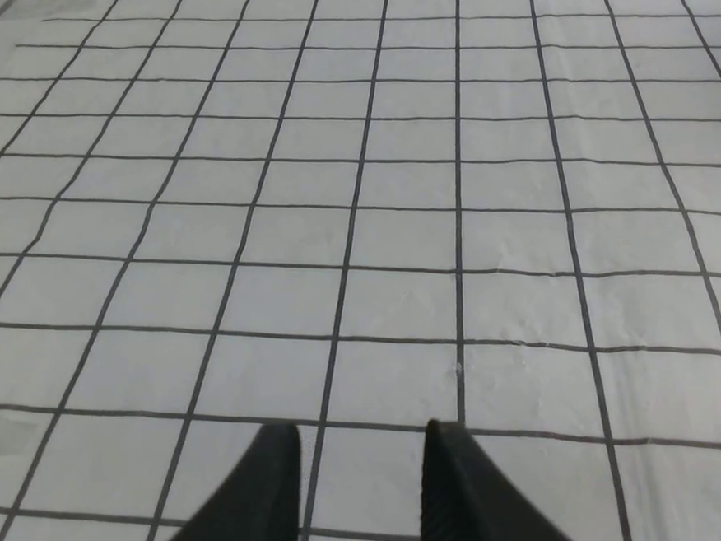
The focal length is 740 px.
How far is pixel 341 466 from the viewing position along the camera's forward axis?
0.243 meters

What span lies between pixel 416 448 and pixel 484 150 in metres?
0.181

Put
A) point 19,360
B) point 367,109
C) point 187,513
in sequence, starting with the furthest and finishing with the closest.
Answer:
point 367,109 → point 19,360 → point 187,513

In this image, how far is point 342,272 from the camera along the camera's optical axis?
0.312 m

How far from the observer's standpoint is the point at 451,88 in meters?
0.423

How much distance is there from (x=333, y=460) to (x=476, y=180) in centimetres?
16.7

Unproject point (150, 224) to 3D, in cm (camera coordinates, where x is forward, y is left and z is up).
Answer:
(34.1, 9.7, 2.1)

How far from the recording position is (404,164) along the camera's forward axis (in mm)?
370

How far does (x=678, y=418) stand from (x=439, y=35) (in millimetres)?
300

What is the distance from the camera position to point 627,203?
1.119 feet

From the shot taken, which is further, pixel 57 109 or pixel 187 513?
pixel 57 109

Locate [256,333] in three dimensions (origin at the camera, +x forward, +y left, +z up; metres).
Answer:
(0.288, 0.041, -0.025)

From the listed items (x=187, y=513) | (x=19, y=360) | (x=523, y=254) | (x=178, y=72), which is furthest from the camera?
(x=178, y=72)

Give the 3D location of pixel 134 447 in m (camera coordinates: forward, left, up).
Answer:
(0.251, 0.077, -0.061)

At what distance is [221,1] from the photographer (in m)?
0.526

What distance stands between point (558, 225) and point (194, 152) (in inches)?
7.30

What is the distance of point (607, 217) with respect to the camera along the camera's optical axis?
0.334 metres

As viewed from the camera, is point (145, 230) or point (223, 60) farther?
point (223, 60)

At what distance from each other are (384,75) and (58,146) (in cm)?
18.7

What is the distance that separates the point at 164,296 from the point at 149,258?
27 mm

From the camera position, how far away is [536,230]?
32.9 centimetres

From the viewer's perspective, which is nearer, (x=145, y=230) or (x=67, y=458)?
(x=67, y=458)

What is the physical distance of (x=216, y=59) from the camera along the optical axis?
18.10 inches
